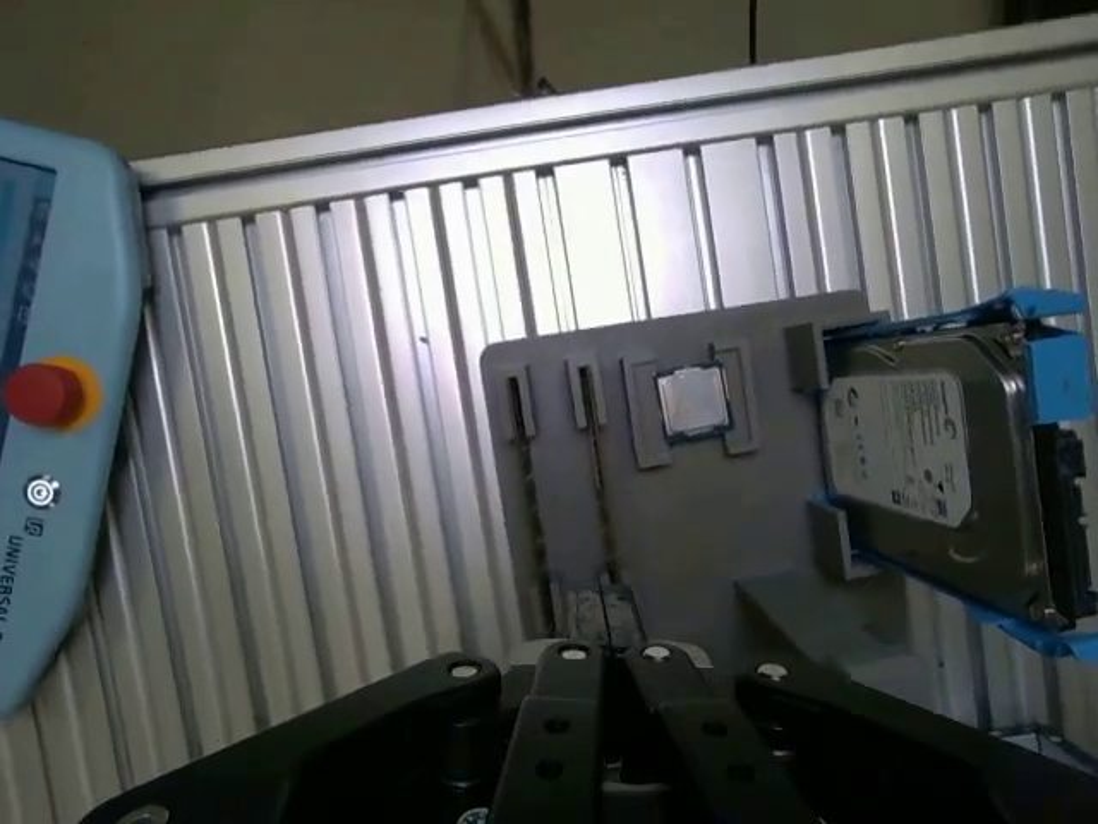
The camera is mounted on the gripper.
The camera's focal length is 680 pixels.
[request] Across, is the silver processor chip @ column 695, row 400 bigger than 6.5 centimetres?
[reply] No.
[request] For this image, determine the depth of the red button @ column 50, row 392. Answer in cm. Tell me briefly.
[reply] The red button @ column 50, row 392 is at a depth of 31 centimetres.
